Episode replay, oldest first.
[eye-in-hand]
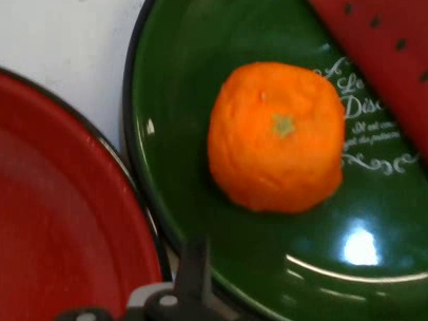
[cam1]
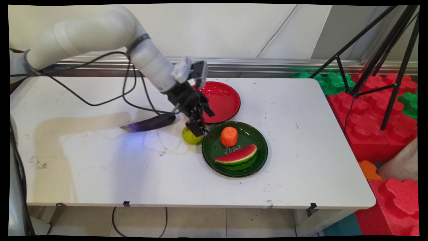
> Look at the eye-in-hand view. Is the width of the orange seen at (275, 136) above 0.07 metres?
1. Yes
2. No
2
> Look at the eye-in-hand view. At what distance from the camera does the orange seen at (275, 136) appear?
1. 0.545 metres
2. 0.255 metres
2
